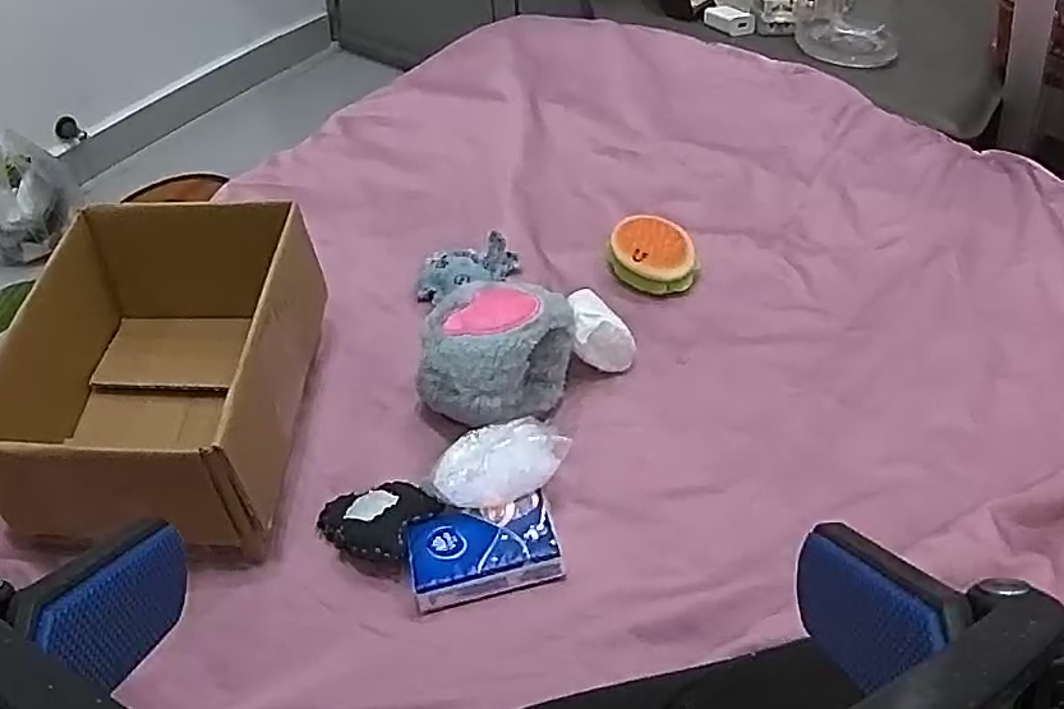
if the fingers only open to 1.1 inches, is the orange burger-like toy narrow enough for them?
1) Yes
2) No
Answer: 2)
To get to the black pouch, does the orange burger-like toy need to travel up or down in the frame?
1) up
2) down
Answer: 2)
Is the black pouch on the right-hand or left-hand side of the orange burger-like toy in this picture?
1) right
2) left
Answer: 2)
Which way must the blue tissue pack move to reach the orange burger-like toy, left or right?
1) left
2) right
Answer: 2)
